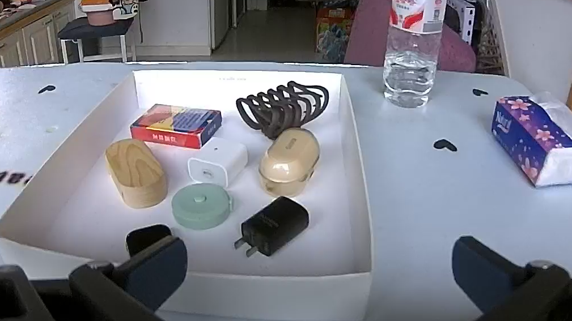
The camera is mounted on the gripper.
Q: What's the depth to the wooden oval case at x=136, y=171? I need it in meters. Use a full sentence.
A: The wooden oval case at x=136, y=171 appears at a camera distance of 0.352 m.
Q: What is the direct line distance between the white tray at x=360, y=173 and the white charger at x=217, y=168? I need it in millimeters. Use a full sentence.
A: Taking depth into account, the white tray at x=360, y=173 and the white charger at x=217, y=168 are 127 mm apart.
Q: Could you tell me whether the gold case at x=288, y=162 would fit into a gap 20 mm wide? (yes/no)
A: no
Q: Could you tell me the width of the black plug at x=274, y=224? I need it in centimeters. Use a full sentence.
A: The span of the black plug at x=274, y=224 from edge to edge is 3.3 cm.
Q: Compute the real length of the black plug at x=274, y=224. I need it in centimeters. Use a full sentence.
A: The length of the black plug at x=274, y=224 is about 5.3 cm.
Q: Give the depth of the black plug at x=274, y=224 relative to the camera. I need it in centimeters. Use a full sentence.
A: Measured from the camera, the black plug at x=274, y=224 is 30.7 cm away.
